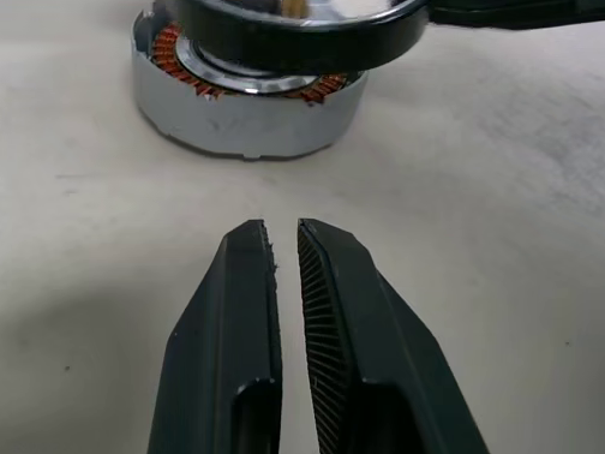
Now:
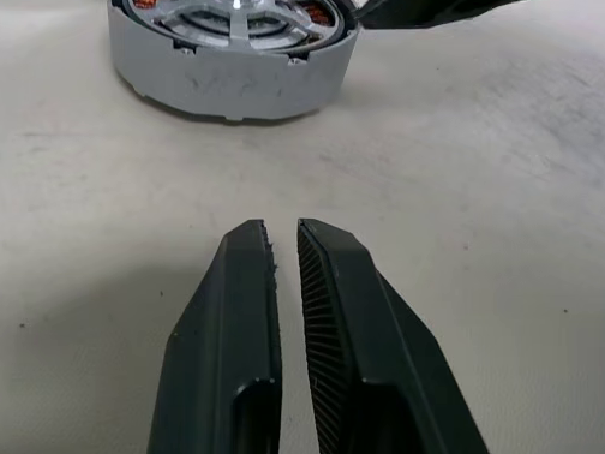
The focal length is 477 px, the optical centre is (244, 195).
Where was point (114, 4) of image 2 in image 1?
[139, 49]
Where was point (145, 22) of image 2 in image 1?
[169, 68]
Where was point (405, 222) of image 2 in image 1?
[415, 257]
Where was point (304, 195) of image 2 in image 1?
hidden
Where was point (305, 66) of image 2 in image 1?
[319, 107]
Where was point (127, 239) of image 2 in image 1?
[157, 280]
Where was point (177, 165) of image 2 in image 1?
[199, 203]
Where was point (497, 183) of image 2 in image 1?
[503, 213]
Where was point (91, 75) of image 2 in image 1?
[115, 111]
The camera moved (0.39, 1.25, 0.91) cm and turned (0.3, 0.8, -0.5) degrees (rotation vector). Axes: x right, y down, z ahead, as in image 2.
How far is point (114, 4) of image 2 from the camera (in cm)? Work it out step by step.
In image 1: (139, 49)
Lens distortion: small
Corrected for the turn = (139, 49) rotated by (-0.3, -0.8, 0.5) degrees = (133, 50)
Shift in y = 50 − 4 = 46 px
Pixels from centre = 50 − 195 = -145 px
Depth = (focal length × move down − pixels from centre × move ahead) ÷ shift = (477 × 1.25 − (-145) × 0.91) ÷ 46 = (596.25 − (-131.95)) ÷ 46 = 728.2 ÷ 46 = 15.8 cm
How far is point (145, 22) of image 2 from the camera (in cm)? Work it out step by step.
In image 1: (169, 68)
Lens distortion: small
Corrected for the turn = (169, 68) rotated by (-0.3, -0.8, 0.5) degrees = (163, 70)
Shift in y = 70 − 22 = 48 px
Pixels from centre = 70 − 195 = -125 px
Depth = (focal length × move down − pixels from centre × move ahead) ÷ shift = (477 × 1.25 − (-125) × 0.91) ÷ 48 = (596.25 − (-113.75)) ÷ 48 = 710 ÷ 48 = 14.8 cm
